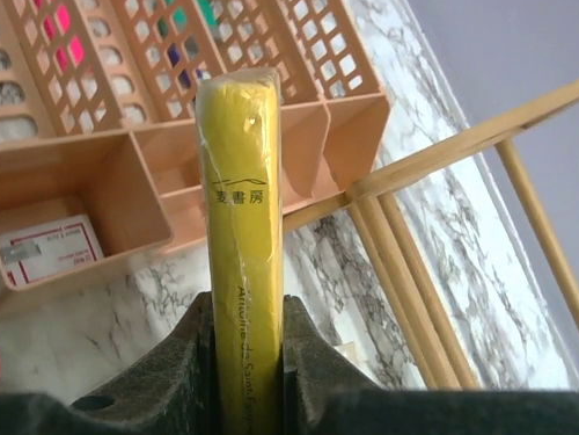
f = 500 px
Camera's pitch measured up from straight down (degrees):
45 deg
